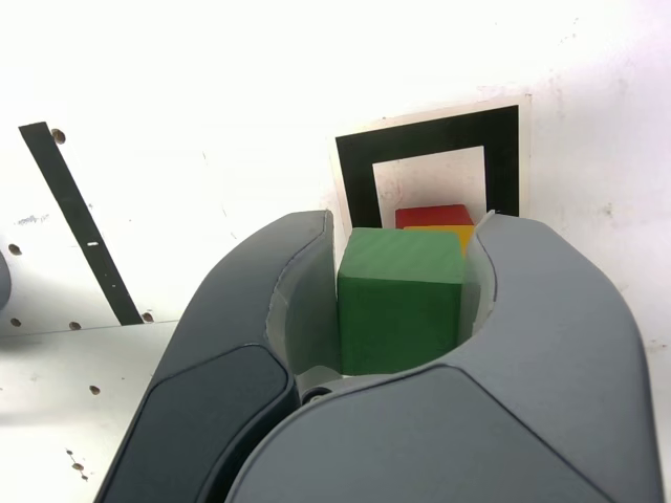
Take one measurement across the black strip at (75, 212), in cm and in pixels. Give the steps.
Physical size ≈ 14.8 cm
Endpoints: (31, 125), (131, 324)
Apparent size = sqrt((131 - 31)^2 + (324 - 125)^2) = 223 px
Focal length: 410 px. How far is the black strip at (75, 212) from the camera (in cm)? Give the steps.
Depth = focal length * physical size / apparent size = 410 * 14.8 / 223 = 27.2 cm
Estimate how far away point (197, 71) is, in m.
0.222
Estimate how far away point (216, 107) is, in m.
0.229
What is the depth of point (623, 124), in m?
0.210
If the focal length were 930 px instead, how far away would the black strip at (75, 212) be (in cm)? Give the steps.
Depth = focal length * physical size / apparent size = 930 * 14.8 / 223 = 61.7 cm
